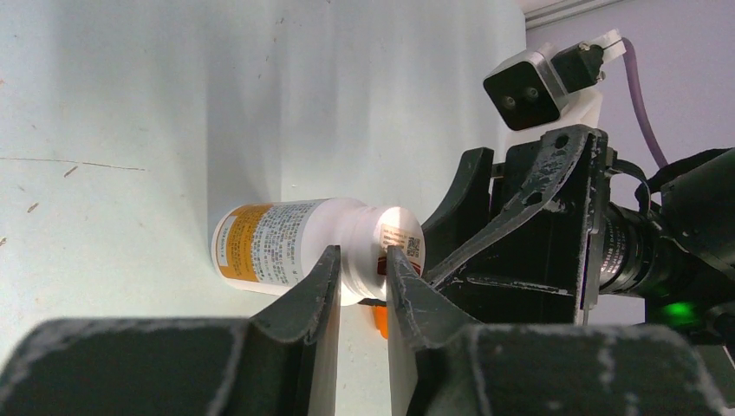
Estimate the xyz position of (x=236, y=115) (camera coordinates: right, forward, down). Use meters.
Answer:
(-0.078, 0.215, -0.054)

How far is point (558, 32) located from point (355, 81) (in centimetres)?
67.1

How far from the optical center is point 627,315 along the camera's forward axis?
68.8cm

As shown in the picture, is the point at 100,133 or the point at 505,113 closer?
the point at 100,133

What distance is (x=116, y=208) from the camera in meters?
0.165

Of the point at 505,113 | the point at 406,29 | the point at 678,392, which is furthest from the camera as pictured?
the point at 406,29

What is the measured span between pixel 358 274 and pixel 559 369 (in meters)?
0.118

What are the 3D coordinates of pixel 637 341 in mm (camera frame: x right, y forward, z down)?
(23, 32, 12)

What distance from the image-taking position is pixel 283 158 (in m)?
0.243

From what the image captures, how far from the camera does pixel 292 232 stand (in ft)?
0.532

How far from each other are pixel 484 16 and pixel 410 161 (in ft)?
1.112

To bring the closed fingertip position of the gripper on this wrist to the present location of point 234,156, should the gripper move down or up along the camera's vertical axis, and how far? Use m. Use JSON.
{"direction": "up", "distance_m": 0.049}

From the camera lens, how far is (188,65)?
194 mm

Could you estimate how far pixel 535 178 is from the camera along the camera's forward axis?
0.582 ft

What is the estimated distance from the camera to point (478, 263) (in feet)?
0.541

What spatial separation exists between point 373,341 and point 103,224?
0.723 ft

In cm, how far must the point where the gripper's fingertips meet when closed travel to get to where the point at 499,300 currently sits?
6.7

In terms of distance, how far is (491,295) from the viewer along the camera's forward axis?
0.166m

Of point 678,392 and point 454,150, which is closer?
point 678,392

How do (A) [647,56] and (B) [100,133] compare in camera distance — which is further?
(A) [647,56]

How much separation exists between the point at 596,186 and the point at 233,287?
0.194 m

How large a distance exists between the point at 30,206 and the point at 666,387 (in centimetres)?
19.2

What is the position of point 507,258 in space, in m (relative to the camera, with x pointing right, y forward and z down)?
(0.062, 0.169, 0.023)

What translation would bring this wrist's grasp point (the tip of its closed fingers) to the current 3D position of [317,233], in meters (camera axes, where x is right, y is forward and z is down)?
(-0.020, 0.007, -0.009)

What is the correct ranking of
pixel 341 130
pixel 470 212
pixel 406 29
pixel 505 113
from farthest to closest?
pixel 406 29
pixel 341 130
pixel 505 113
pixel 470 212

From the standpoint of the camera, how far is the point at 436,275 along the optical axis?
0.521 feet

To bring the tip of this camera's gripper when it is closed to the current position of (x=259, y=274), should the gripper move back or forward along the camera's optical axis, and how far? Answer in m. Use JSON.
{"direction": "forward", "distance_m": 0.026}
